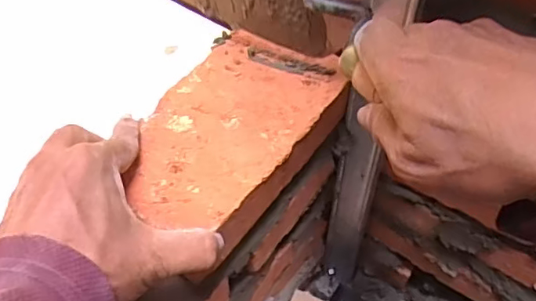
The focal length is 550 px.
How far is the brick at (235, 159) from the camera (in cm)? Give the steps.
Opposite edges: (298, 52), (154, 225)
Actual size: about 15.6 cm
Size in pixels = sqrt((298 - 154)^2 + (225 - 52)^2) = 225 px
Distance from the camera = focal length * actual size / size in pixels = 550 * 15.6 / 225 = 38.1 cm
